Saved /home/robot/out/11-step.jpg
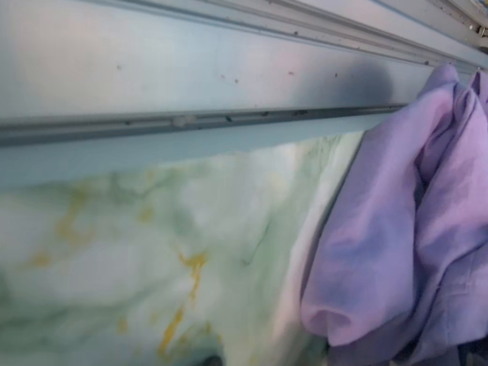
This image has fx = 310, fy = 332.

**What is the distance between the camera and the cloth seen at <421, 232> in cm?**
12.0 centimetres

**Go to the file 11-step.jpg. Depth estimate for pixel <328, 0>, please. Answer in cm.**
11.2 centimetres

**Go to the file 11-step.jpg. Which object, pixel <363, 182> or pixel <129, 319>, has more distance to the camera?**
pixel <363, 182>

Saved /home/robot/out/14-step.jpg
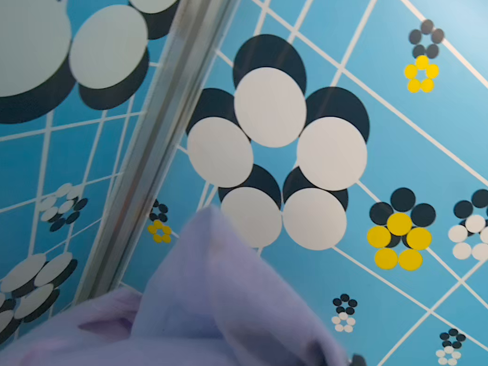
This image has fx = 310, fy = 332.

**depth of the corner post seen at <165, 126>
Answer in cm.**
42.0 centimetres

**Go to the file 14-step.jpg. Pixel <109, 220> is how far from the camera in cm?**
50.0 centimetres

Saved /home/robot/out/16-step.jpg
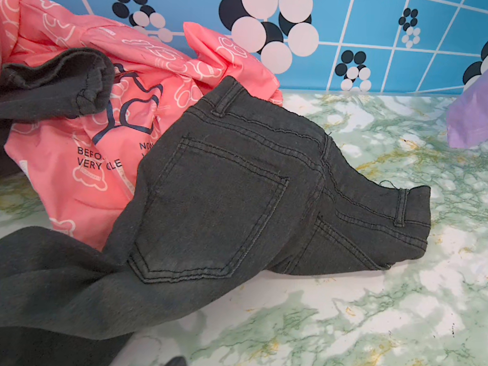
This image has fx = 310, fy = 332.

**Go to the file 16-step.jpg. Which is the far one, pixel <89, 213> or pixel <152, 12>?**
pixel <152, 12>

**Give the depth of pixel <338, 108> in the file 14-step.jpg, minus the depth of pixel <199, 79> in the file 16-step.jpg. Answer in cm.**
-6.0 centimetres

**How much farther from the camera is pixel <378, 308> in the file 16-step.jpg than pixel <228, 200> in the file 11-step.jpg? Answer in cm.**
23.7 centimetres

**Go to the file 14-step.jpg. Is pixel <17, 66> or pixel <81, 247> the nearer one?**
pixel <17, 66>

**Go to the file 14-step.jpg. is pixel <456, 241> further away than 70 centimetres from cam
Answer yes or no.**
no

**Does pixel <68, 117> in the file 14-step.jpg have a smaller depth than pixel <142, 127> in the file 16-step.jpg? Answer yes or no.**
yes

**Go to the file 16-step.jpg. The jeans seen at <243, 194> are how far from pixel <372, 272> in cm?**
17.4 centimetres

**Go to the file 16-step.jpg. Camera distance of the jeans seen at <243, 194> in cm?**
32.6 centimetres

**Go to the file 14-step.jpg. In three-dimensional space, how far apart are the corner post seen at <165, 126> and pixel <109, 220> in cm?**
16.2 centimetres

